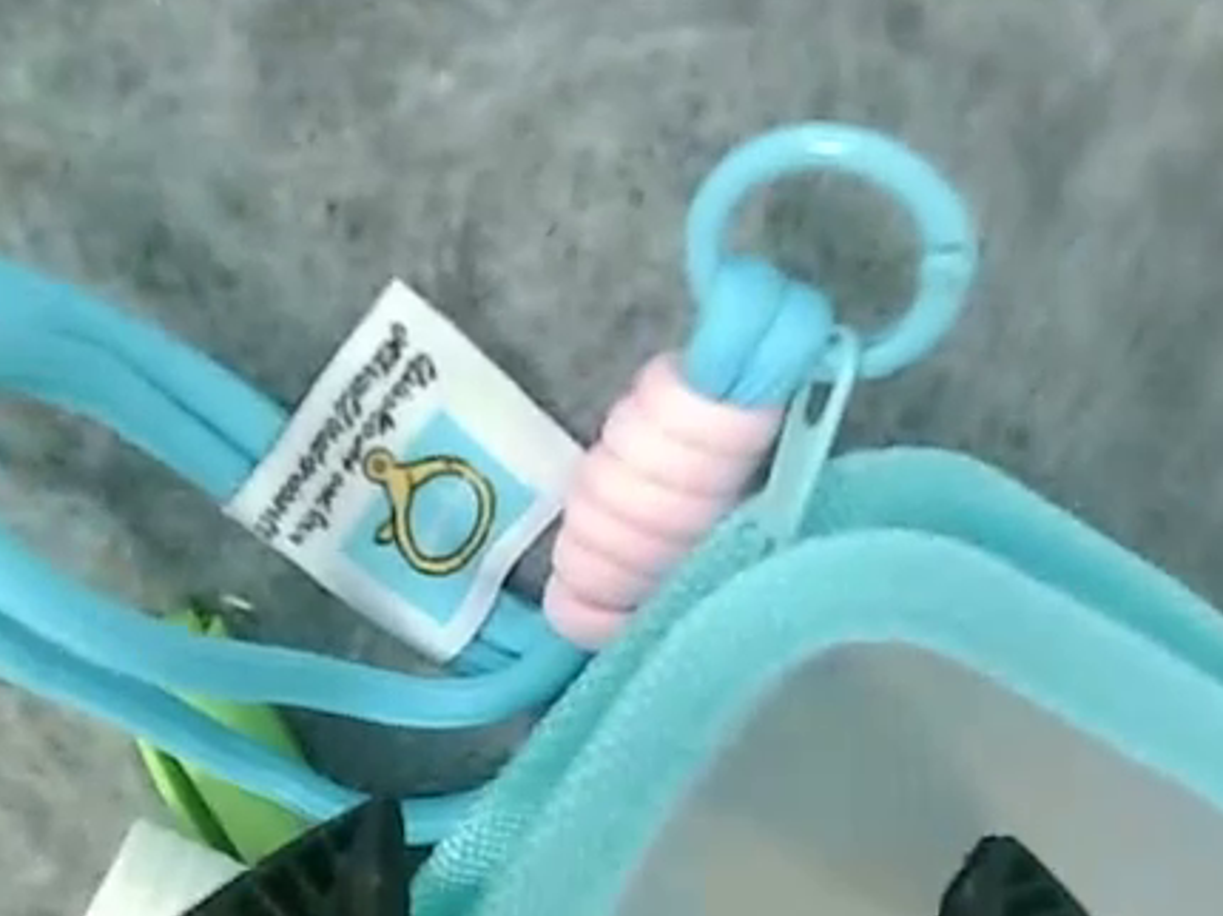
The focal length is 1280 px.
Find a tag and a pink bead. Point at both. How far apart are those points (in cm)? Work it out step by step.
Tag: at (416, 470), depth ≈ 12.8 cm
Pink bead: at (675, 456), depth ≈ 11.8 cm
Gap across the image ≈ 2.5 cm
Depth gap = 12.8 - 11.8 = 1.0 cm
Total distance = sqrt(gap across the image^2 + depth gap^2) = sqrt(2.5^2 + 1.0^2) = 2.7 cm
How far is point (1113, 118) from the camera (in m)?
0.116
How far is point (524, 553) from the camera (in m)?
0.134
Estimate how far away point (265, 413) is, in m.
0.126
